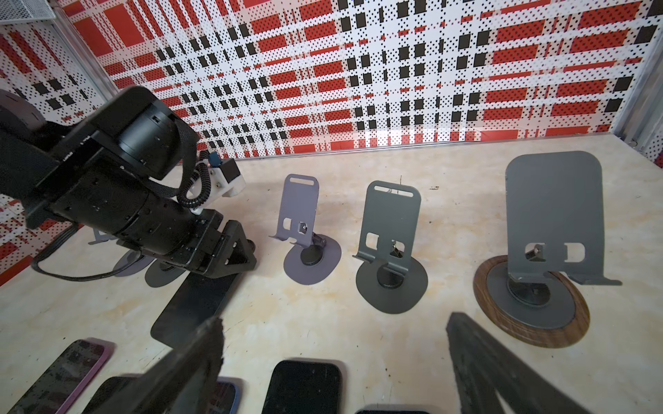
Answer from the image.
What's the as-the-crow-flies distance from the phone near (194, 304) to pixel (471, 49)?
61 cm
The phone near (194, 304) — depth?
31 cm
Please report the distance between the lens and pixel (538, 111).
46 cm
